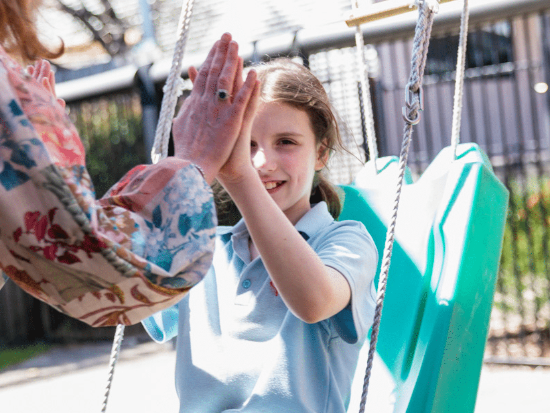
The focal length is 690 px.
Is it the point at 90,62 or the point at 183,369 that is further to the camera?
the point at 90,62

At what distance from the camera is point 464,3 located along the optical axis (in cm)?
196

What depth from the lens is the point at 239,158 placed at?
42.1 inches

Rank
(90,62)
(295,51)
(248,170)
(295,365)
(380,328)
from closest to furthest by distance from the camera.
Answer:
(248,170) < (295,365) < (380,328) < (295,51) < (90,62)

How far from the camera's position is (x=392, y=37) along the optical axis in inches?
138

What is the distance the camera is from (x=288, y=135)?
1.52m

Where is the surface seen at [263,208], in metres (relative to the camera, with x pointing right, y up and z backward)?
(-0.02, 0.00, -1.17)

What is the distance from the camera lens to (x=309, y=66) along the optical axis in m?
3.71

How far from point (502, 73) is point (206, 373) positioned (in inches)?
194

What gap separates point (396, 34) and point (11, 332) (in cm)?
476

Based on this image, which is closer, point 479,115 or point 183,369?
point 183,369

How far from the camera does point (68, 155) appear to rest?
82 centimetres

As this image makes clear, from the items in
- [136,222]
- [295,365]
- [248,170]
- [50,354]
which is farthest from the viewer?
[50,354]

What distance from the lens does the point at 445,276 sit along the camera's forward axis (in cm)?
168

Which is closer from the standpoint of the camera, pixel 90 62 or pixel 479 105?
pixel 479 105

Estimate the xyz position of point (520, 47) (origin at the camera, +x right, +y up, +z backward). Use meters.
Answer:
(3.41, 2.21, -9.60)

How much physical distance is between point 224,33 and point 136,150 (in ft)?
16.9

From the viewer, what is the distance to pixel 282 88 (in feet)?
5.06

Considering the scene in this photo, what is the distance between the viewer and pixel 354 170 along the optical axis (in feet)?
15.2

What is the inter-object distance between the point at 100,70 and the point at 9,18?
23.4 feet

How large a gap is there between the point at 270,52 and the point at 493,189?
227 centimetres

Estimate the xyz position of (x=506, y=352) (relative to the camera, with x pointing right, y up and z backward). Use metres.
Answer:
(1.48, -0.93, -4.40)

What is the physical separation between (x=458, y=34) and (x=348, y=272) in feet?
13.7
